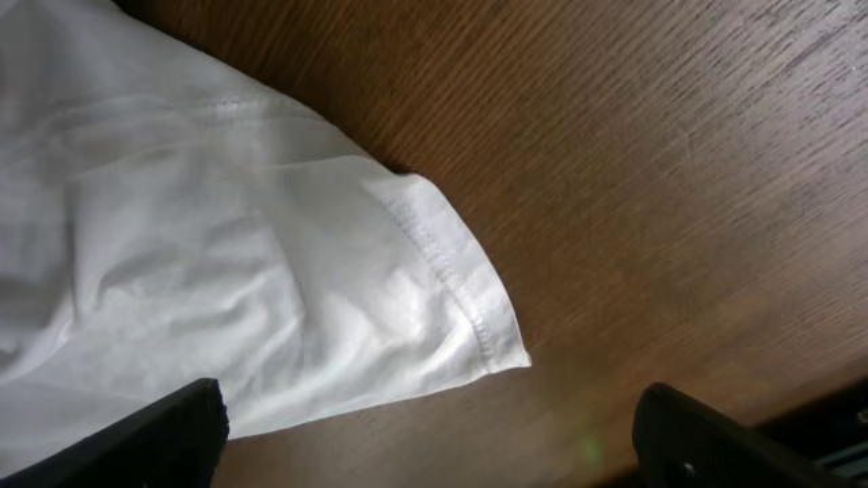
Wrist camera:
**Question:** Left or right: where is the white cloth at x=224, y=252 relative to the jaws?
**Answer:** Left.

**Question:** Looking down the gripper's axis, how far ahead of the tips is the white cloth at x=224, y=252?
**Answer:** Approximately 0.075 metres.

